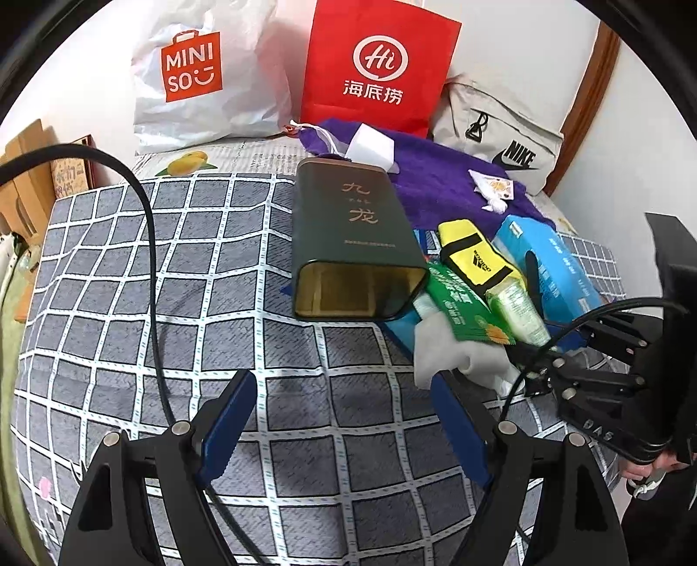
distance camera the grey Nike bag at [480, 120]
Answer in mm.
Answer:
356 millimeters
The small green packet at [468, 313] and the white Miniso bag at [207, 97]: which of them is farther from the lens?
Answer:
the white Miniso bag
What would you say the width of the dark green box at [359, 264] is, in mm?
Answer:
76 millimeters
